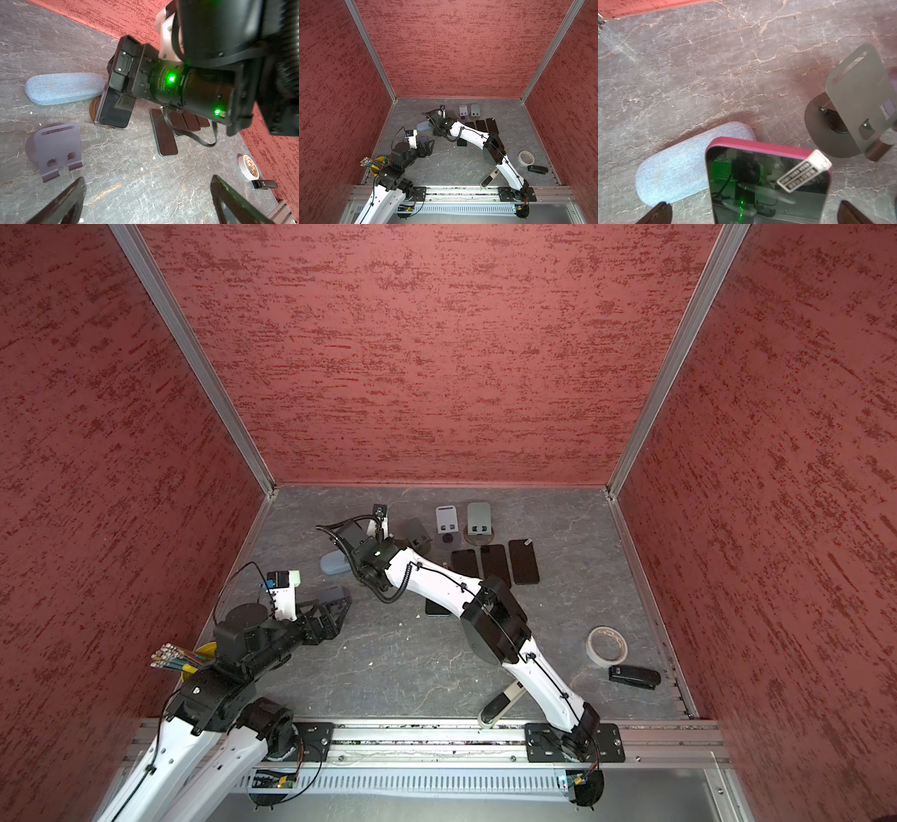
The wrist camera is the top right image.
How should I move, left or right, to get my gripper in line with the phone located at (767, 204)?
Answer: right
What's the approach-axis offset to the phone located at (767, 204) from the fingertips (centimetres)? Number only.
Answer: 1
